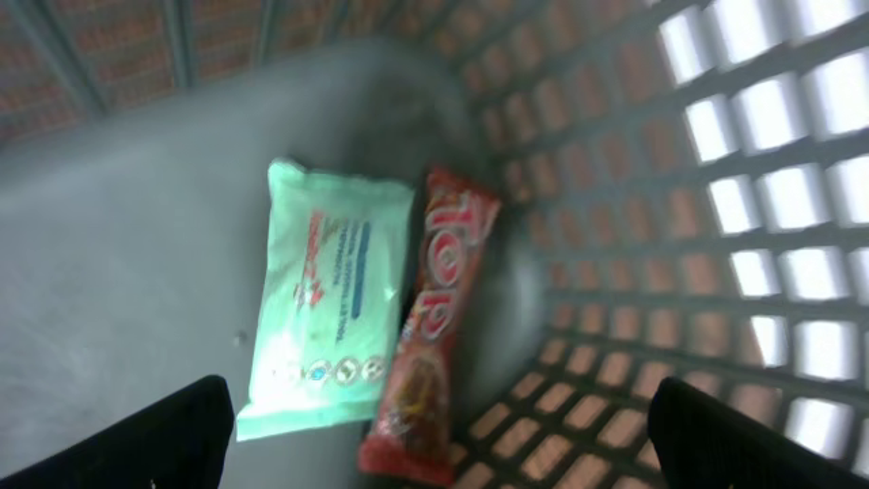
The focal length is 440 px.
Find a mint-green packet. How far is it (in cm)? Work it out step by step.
Pixel: (330, 310)
Opposite edges: (311, 426), (343, 177)
Span in the image = sqrt((343 - 311)^2 + (426 - 177)^2) = 251 px
True span: about 12.8 cm
Depth = focal length * true span / span in the image = 440 * 12.8 / 251 = 22.4 cm
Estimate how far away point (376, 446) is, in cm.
23.3
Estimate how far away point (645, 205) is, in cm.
22.6
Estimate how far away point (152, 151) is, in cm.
20.2
